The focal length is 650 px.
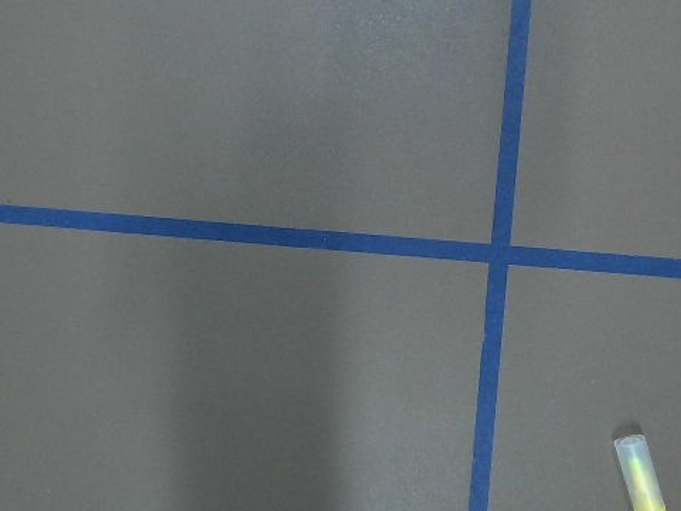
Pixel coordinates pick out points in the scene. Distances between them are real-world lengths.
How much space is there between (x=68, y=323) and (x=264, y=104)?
16.0cm

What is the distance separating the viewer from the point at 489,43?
1.126ft

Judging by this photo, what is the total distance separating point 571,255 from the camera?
1.119ft

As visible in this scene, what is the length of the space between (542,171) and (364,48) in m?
0.115

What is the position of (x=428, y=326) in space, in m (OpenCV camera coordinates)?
(0.046, 0.037, 0.346)

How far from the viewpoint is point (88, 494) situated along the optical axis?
358mm

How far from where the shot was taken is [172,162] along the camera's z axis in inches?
13.95

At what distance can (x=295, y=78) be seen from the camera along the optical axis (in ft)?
1.148

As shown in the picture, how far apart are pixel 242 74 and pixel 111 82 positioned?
7.3 cm

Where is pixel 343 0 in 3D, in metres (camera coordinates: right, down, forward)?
(0.002, -0.137, 0.348)

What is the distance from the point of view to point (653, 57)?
338 millimetres

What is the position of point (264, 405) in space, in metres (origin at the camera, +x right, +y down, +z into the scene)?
(-0.041, 0.081, 0.352)

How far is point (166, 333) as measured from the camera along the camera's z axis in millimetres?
355

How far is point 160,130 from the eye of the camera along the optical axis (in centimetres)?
35.5

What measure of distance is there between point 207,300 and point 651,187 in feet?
0.794

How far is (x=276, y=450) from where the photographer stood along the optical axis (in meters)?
0.352

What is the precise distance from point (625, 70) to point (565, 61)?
0.031 metres

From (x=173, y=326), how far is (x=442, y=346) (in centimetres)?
14.5
